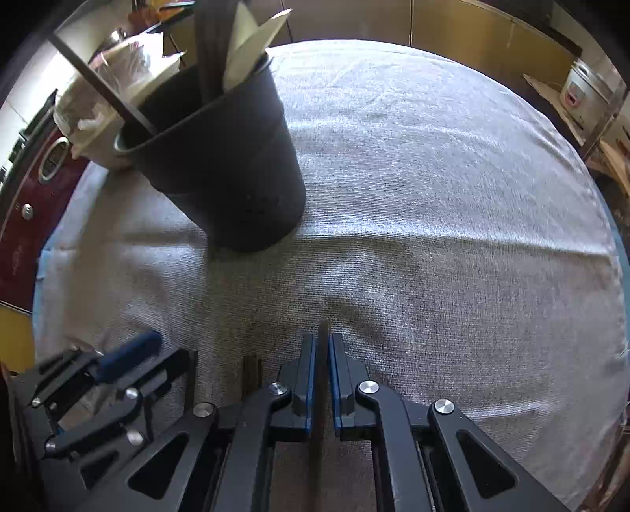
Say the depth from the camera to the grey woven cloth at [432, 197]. 15cm
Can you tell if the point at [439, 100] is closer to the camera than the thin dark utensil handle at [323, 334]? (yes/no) No
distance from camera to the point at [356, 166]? 16cm
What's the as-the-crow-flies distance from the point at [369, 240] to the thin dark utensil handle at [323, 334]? 6cm
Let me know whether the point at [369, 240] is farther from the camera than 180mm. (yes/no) No
